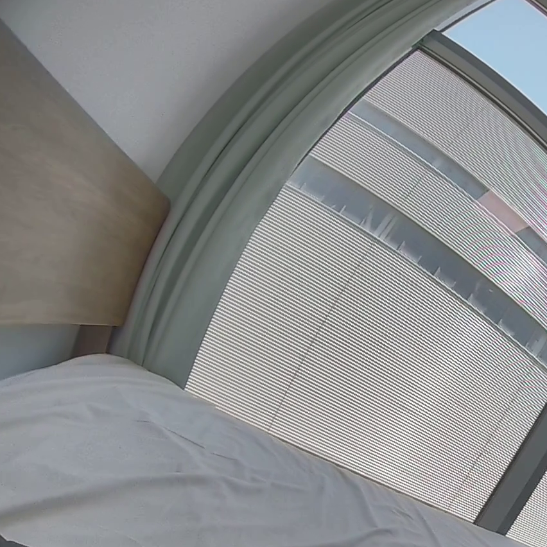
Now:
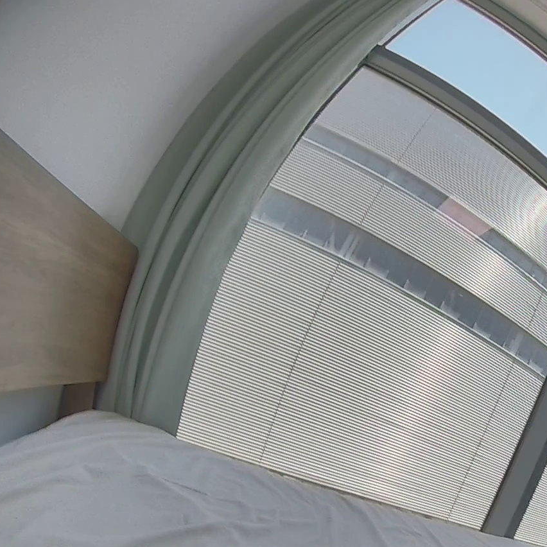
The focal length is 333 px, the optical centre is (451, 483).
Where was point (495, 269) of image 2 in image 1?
[527, 269]
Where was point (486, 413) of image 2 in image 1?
[496, 408]
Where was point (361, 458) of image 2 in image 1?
[365, 435]
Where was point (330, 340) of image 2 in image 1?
[350, 315]
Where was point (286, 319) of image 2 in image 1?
[308, 289]
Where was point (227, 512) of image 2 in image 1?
[222, 468]
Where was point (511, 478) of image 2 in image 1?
[512, 477]
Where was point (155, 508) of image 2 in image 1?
[152, 453]
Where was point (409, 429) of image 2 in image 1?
[416, 414]
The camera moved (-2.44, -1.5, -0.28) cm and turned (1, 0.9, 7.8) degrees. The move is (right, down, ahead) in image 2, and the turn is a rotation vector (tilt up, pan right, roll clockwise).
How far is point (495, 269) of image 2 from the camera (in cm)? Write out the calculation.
In image 1: (527, 269)
Lens distortion: too large to triangulate
Depth by eye ≈ 125.8 cm
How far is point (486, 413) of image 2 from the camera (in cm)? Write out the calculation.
In image 1: (496, 408)
Lens distortion: small
With the camera's turn undone = (496, 408) rotated by (-1, -0.9, -7.8) degrees = (480, 409)
Shift in x = 480 - 486 = -6 px, too small to triangulate
Depth by eye ≈ 143.3 cm
